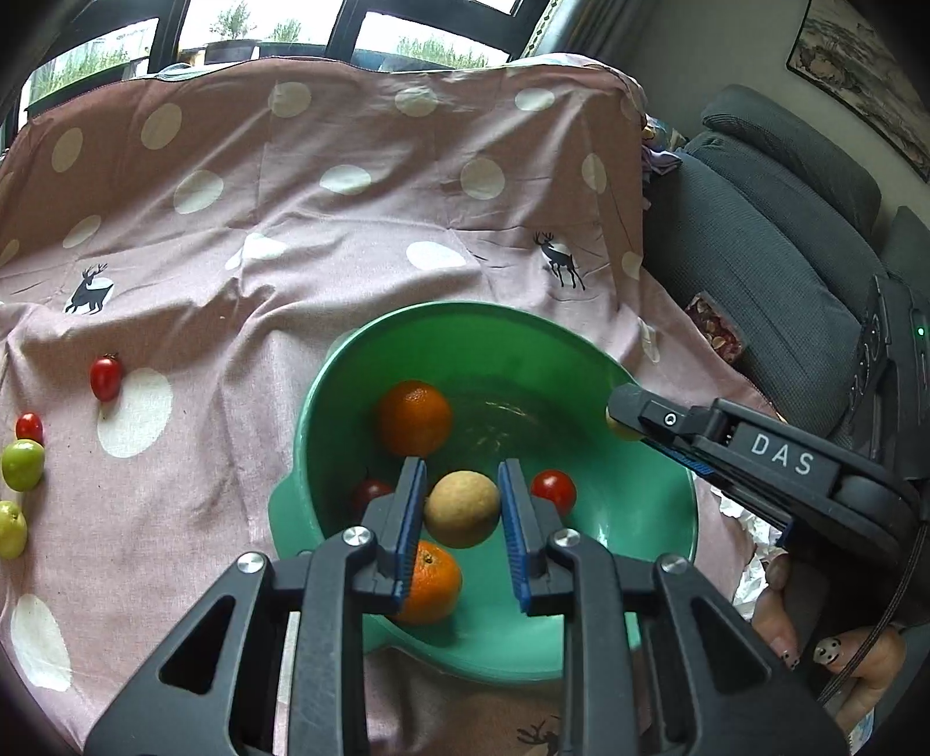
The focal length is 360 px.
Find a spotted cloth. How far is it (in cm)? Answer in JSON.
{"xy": [211, 227], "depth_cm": 28.6}
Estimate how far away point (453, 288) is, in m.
0.341
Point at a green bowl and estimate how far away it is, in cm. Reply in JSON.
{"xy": [524, 387], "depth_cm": 25.3}
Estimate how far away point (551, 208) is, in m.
0.470
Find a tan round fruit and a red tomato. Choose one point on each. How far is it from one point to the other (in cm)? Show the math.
Tan round fruit: pixel (463, 505), depth ~ 10.4 cm
Red tomato: pixel (553, 487), depth ~ 20.5 cm
Difference across the image ~ 6.0 cm
Depth difference = 20.5 - 10.4 = 10.1 cm
Total distance = sqrt(difference across the image**2 + depth difference**2) = sqrt(6.0**2 + 10.1**2) = 11.7 cm
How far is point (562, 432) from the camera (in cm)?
24.8
